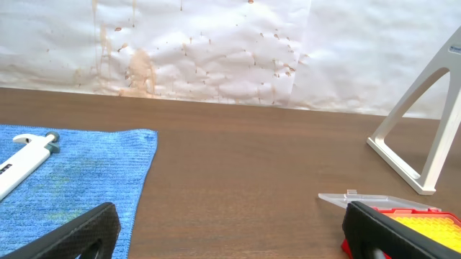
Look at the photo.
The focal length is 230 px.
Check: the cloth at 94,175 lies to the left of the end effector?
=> Yes.
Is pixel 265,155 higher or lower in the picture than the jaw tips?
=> Higher.
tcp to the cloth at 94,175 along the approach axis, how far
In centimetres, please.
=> 18.8
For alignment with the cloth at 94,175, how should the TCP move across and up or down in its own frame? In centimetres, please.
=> 20.3 left; 13.4 down
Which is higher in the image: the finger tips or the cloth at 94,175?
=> The cloth at 94,175.
